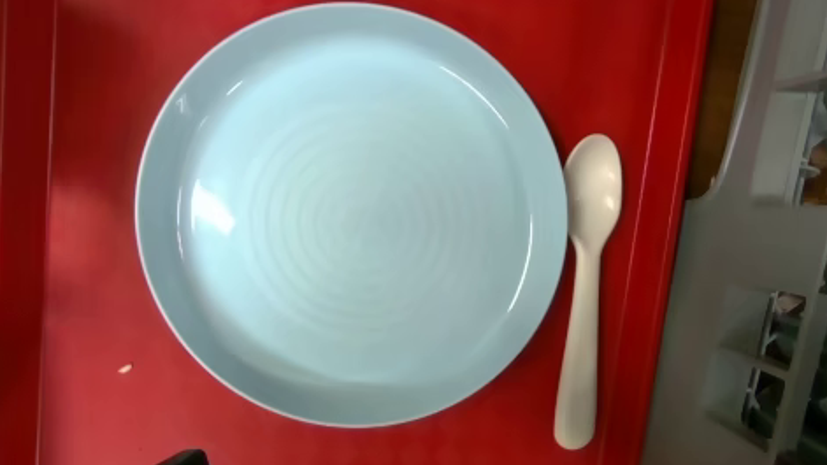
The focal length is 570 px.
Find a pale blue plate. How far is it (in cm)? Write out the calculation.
Pixel: (352, 213)
Edge pixels: (136, 215), (566, 215)
Apparent span = 566 − 136 = 430 px
Actual span ≈ 18.8 cm
Distance = focal length × actual span ÷ apparent span = 570 × 18.8 ÷ 430 = 24.9 cm
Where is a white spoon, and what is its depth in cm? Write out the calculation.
Pixel: (587, 295)
Edge pixels: (582, 448), (595, 134)
Apparent span = √((595 − 582)² + (448 − 134)²) = 314 px
Actual span ≈ 16.0 cm
Distance = focal length × actual span ÷ apparent span = 570 × 16.0 ÷ 314 = 29.0 cm
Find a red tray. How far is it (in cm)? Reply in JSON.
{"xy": [39, 399], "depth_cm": 25.5}
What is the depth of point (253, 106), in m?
0.251
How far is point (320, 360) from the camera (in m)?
0.272
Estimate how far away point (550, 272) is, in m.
0.277
